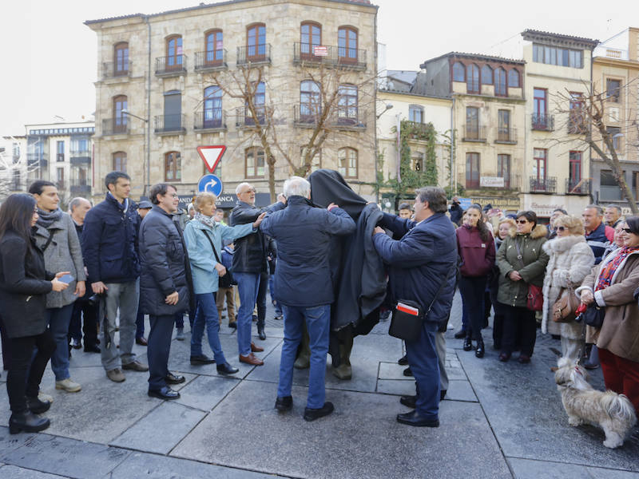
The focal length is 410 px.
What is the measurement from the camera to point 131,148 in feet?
81.5

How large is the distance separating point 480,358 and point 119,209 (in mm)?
4780

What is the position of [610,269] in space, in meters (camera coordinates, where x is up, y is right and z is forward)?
(-0.28, 2.73, 3.82)

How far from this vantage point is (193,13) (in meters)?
23.8

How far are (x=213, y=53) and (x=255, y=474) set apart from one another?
25017 mm

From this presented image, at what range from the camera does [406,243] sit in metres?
3.44

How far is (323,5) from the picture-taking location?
22.6 metres

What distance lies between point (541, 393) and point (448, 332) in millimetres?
2488

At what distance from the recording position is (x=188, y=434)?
11.1 feet

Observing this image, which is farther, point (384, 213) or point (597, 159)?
point (597, 159)

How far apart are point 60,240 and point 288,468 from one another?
10.1ft

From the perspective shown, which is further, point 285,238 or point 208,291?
point 208,291

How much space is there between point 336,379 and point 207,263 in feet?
6.52

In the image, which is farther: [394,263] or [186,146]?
[186,146]

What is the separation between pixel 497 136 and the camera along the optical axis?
26507mm

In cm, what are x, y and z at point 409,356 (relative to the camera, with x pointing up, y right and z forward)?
(-103, 79, 359)

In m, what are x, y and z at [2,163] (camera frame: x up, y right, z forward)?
(5.65, -23.47, 30.28)

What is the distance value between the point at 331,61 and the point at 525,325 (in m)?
20.1

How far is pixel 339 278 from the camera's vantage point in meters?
3.94

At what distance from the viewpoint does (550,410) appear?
3831 mm

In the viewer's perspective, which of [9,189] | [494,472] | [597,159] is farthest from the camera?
[9,189]

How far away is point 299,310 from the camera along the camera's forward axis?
3.81 m

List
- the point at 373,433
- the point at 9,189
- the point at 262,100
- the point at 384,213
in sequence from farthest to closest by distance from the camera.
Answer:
the point at 9,189 → the point at 262,100 → the point at 384,213 → the point at 373,433
